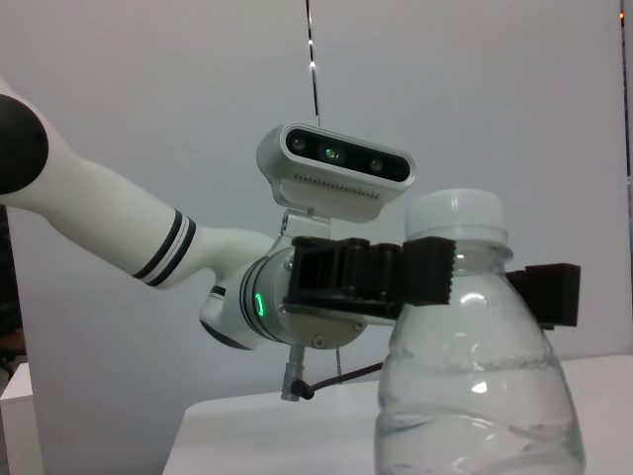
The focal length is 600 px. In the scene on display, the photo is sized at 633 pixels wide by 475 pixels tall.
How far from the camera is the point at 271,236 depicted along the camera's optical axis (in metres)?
0.775

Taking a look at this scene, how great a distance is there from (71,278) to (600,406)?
64.4cm

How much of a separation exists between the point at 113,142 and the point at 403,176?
48.4 cm

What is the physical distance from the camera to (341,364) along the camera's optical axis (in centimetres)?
80.3

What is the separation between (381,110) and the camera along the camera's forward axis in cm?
76.8

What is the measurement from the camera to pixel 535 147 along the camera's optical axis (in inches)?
31.00

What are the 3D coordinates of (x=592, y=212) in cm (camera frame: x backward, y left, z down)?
(-80.2, -35.8, -3.5)

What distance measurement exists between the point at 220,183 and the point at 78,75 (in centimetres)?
21.1

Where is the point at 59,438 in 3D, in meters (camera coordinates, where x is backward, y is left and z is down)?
(-0.786, 0.342, 0.260)

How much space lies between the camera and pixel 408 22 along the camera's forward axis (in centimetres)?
75.9

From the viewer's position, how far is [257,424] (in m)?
0.683

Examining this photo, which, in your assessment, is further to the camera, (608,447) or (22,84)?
(22,84)

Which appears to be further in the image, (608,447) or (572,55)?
(572,55)

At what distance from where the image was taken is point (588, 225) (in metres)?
0.804

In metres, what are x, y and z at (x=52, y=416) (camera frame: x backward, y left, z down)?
(-0.783, 0.349, 0.230)

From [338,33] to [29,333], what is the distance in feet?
1.792

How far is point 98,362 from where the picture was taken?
30.69 inches

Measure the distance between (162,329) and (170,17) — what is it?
15.37 inches

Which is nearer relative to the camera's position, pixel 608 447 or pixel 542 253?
pixel 608 447

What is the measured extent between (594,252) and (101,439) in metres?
0.698

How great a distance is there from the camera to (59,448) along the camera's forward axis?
78.8 centimetres
